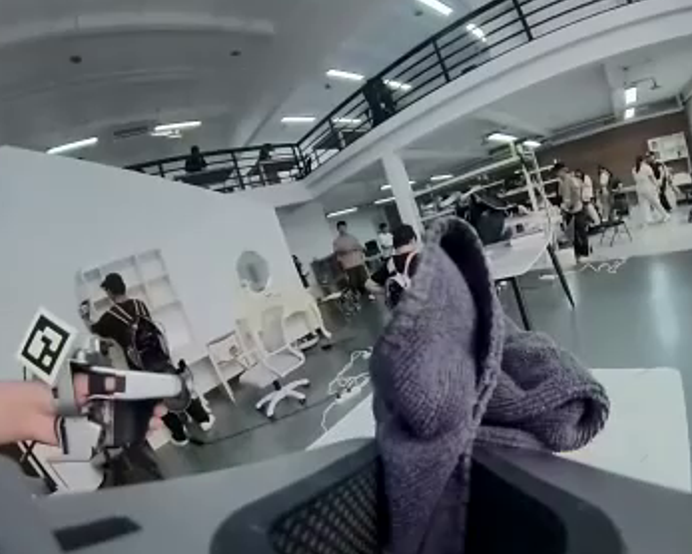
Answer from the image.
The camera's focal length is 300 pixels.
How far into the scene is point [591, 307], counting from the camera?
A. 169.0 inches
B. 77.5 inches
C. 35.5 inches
B

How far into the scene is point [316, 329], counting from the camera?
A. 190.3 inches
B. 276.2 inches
A

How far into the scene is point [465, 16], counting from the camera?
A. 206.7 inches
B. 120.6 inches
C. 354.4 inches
B

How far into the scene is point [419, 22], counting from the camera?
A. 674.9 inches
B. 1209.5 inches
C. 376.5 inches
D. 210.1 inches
D

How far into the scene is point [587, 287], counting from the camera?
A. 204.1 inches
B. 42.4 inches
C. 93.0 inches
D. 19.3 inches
C

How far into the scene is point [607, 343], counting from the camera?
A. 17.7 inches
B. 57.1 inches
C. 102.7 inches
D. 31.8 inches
B

